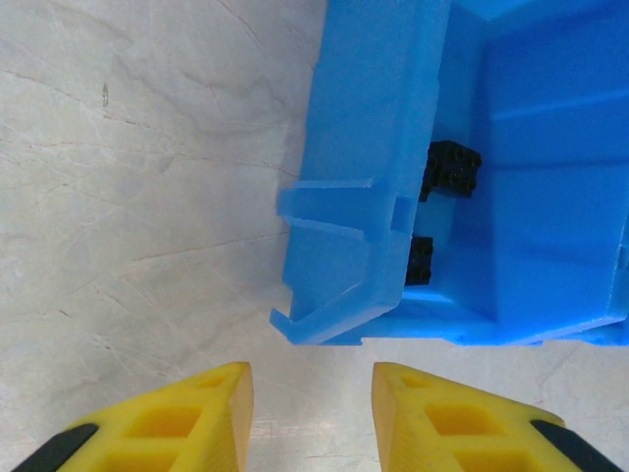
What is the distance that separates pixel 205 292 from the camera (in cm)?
21.6

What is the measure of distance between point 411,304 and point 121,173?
0.186 metres

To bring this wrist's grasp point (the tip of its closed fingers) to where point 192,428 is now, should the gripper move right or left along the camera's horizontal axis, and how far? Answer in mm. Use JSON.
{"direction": "left", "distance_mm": 22}

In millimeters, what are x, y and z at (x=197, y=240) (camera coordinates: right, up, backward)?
(-61, -2, -211)

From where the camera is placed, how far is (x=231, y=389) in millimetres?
75

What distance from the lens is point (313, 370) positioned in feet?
0.828

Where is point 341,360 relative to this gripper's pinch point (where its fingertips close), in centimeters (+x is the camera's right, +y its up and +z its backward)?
(2.1, -4.8, -16.9)

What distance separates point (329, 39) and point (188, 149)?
3.93 inches

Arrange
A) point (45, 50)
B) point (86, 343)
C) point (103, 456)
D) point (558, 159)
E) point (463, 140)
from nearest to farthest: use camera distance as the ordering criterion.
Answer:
point (103, 456), point (45, 50), point (86, 343), point (558, 159), point (463, 140)

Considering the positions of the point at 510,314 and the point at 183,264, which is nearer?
the point at 183,264

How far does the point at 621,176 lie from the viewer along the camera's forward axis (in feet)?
0.630

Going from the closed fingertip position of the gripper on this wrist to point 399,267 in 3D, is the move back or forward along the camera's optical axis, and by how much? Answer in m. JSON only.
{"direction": "forward", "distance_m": 0.040}

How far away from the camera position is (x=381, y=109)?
0.145m

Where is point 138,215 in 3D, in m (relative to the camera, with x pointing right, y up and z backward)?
(-0.087, 0.011, -0.197)

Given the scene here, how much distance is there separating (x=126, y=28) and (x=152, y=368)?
174mm

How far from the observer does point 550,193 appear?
0.222 meters

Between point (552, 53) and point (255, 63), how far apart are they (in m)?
0.180

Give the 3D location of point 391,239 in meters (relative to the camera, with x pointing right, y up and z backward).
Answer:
(0.028, -0.001, -0.131)

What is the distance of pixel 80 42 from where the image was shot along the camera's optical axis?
0.178m

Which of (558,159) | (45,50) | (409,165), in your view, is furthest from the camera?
(558,159)

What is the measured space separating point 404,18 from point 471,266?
17.7 cm

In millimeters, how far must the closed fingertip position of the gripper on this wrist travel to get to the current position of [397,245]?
59

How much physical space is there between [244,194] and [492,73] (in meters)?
0.196

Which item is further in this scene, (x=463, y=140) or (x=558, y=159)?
(x=463, y=140)

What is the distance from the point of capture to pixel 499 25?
269 millimetres

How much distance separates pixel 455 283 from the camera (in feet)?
0.897

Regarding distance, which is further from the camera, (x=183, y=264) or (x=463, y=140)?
(x=463, y=140)
